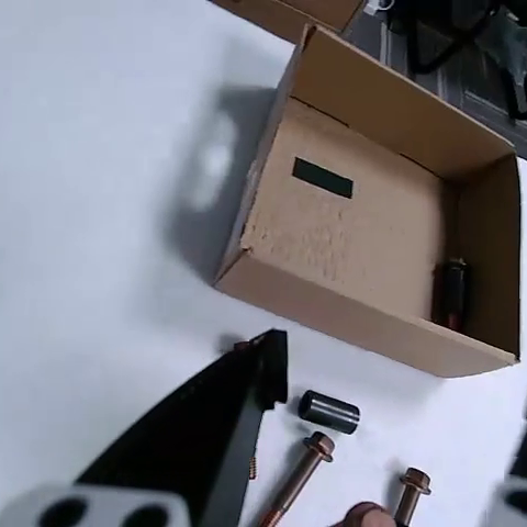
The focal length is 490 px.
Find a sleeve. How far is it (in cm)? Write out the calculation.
Position in the image: (329, 412)
Opposite edges: (300, 402), (358, 422)
Apparent span = sqrt((358 - 300)^2 + (422 - 402)^2) = 61 px
Actual span ≈ 3.7 cm
Depth = focal length * actual span / apparent span = 490 * 3.7 / 61 = 29.7 cm
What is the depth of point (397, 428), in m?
0.326
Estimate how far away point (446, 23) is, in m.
1.715
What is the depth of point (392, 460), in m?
0.316
